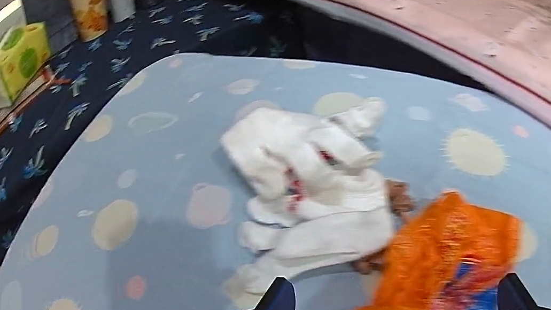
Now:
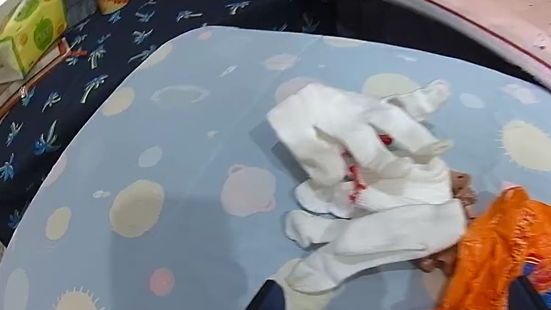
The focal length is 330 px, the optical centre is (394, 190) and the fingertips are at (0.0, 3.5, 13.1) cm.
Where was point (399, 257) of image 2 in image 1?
[334, 260]
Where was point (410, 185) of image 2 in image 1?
[347, 195]
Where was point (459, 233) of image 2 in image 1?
[387, 237]
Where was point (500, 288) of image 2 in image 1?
[429, 287]
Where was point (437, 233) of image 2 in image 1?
[366, 237]
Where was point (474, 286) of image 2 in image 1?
[405, 286]
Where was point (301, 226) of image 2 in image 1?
[249, 236]
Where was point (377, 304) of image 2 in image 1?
[317, 304]
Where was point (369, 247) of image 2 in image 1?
[302, 251]
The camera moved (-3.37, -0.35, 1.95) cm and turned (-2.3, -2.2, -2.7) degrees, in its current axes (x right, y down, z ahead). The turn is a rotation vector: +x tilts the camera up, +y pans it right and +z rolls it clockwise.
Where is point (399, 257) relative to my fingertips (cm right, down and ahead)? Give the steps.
Match in image 1: (334, 260)
Lens distortion: small
With the camera's turn undone = (334, 260) rotated by (2.3, 2.2, 2.7) degrees = (345, 243)
Parallax in x = 345 - 399 = -54 px
Pixels from centre = 345 - 394 = -49 px
Depth = (focal length * move right - pixels from centre * move ahead) / parallax = (330 * (-3.37) - (-49) * 1.95) / (-54) = (-1112.1 - (-95.55)) / (-54) = -1016.55 / (-54) = 18.8 cm
Right of the camera = (x - centre x) * depth / focal length = (399 - 394) * 18.8 / 330 = 0.3 cm
Down from the camera = (y - centre y) * depth / focal length = (257 - 190) * 18.8 / 330 = 3.8 cm
Offset = (right, down, depth) - fingertips = (0.3, 3.8, 18.8) - (0.0, 3.5, 13.1) = (0.3, 0.3, 5.7) cm
Is that point where the fingertips would close? no
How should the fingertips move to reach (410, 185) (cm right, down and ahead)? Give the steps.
Match in image 1: (347, 195)
Lens distortion: small
With the camera's turn undone = (347, 195) rotated by (2.3, 2.2, 2.7) degrees = (360, 180)
Parallax in x = 360 - 410 = -50 px
Pixels from centre = 360 - 394 = -34 px
Depth = (focal length * move right - pixels from centre * move ahead) / parallax = (330 * (-3.37) - (-34) * 1.95) / (-50) = (-1112.1 - (-66.3)) / (-50) = -1045.8 / (-50) = 20.9 cm
Right of the camera = (x - centre x) * depth / focal length = (410 - 394) * 20.9 / 330 = 1.0 cm
Down from the camera = (y - centre y) * depth / focal length = (185 - 190) * 20.9 / 330 = -0.3 cm
Offset = (right, down, depth) - fingertips = (1.0, -0.3, 20.9) - (0.0, 3.5, 13.1) = (1.0, -3.8, 7.8) cm
Is that point where the fingertips would close? no
